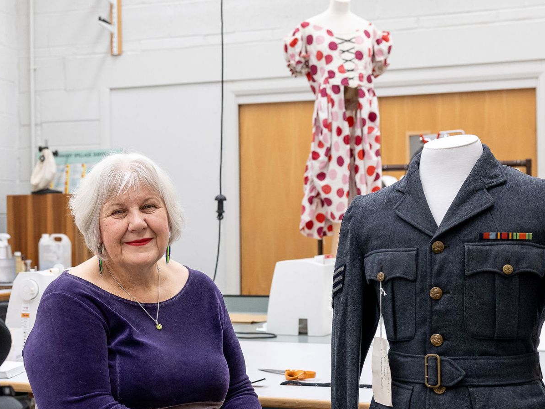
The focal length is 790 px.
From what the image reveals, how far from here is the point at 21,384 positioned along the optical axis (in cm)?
221

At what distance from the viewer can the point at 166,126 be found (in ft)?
19.3

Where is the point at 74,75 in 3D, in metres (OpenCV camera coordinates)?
(-1.51, -0.98, 6.06)

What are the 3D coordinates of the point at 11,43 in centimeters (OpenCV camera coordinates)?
(-201, -124, 608)

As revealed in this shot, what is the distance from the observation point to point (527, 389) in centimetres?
143

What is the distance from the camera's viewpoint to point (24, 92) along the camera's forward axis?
6163mm

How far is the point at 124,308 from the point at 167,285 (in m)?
0.15

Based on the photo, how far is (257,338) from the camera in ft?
10.1

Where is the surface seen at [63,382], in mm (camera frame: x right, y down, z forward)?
(-396, 338, 1472)

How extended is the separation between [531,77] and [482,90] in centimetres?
31

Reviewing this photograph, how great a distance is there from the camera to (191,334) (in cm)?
167

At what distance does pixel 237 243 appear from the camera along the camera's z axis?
571 cm

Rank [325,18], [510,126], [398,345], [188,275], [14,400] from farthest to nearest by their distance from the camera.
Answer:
[510,126] → [325,18] → [188,275] → [398,345] → [14,400]

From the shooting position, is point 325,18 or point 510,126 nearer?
point 325,18

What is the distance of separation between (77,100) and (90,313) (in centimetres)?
476

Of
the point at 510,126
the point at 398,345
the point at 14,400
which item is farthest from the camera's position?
the point at 510,126

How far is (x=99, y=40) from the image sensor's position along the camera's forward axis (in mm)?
5986

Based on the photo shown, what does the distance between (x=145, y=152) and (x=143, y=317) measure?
4.38 meters

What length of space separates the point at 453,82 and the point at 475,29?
354mm

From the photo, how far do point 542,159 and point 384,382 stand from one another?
4002mm

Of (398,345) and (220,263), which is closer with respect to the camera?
(398,345)

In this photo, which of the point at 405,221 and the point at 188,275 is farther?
the point at 188,275

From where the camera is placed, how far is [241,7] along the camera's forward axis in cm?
568
